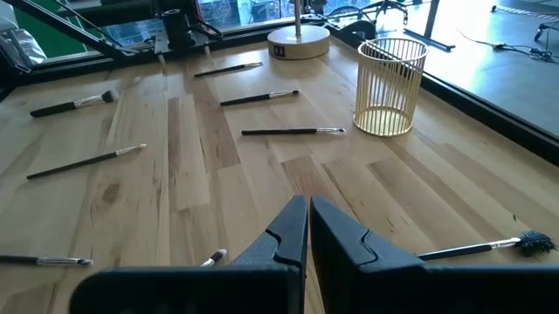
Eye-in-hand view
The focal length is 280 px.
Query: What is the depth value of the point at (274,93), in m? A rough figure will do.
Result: 0.47 metres.
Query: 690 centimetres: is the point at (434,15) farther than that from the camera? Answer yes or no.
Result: No.
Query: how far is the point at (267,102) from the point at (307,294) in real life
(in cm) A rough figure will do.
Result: 31 centimetres.
